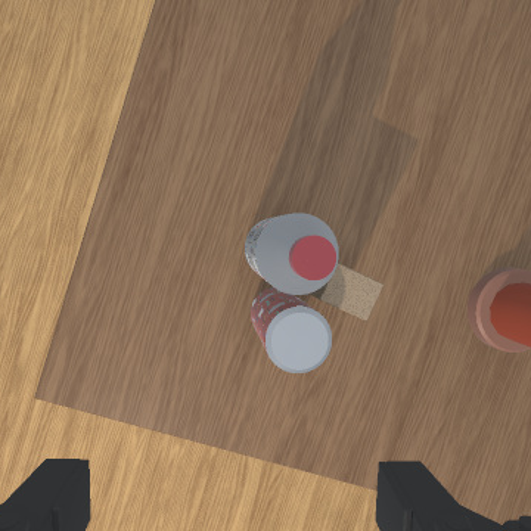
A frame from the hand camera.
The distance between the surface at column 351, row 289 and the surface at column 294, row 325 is 6.7 cm.
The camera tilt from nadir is 8°.
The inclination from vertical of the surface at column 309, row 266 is 90°.
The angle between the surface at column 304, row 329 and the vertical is 90°.
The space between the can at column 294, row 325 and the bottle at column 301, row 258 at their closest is 0.8 cm.
